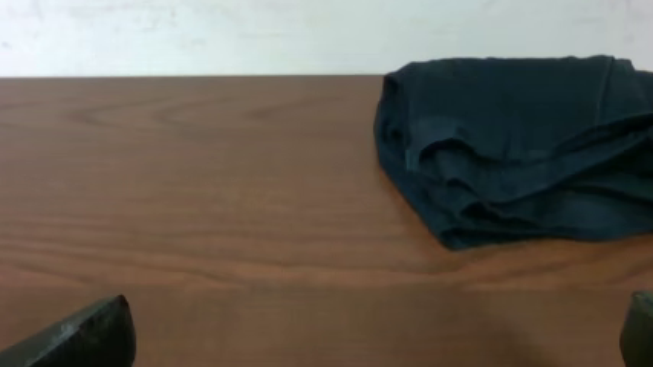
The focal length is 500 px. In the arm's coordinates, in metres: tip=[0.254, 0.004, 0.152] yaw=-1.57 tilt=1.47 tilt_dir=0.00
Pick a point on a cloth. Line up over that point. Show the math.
Cloth: pixel (537, 147)
Where the gripper would land: below the picture
Offset right in the picture ≈ 0.124 m
Offset up in the picture ≈ 0.283 m
Picture right, in the arm's axes = (cos(yaw), sin(yaw)) = (cos(-1.57), sin(-1.57)) = (0.001, -1.000)
Picture up, in the arm's axes = (-sin(yaw), cos(yaw)) = (1.000, 0.001)
Move = offset right × picture right + offset up × picture up = 0.124 × (0.001, -1.000) + 0.283 × (1.000, 0.001) = (0.283, -0.124) m
Goal = tip + move = (0.254, 0.004) + (0.283, -0.124) = (0.537, -0.120) m
Length of the move = √(0.283² + (-0.124)²) = 0.309 m
Lined up before the move (within 0.02 m)? 0.309 ≥ 0.02, so no
